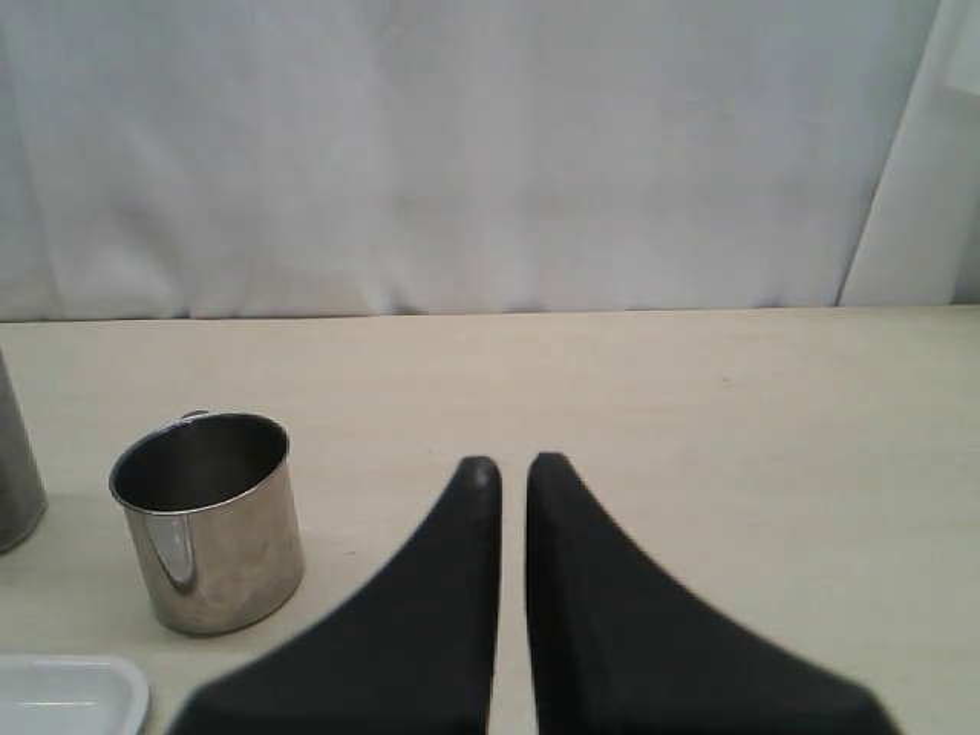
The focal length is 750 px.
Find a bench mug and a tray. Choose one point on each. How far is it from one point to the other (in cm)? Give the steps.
Bench mug: at (209, 519), depth ≈ 34.3 cm
Tray: at (69, 695), depth ≈ 34.4 cm
Offset across the image ≈ 10.1 cm
Depth offset = 34.4 − 34.3 = 0.1 cm
Total distance = √(offset across the image² + depth offset²) = √(10.1² + 0.1²) = 10.1 cm
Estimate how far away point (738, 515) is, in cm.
45.7
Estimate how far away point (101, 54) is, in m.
0.61
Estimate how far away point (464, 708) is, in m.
0.05
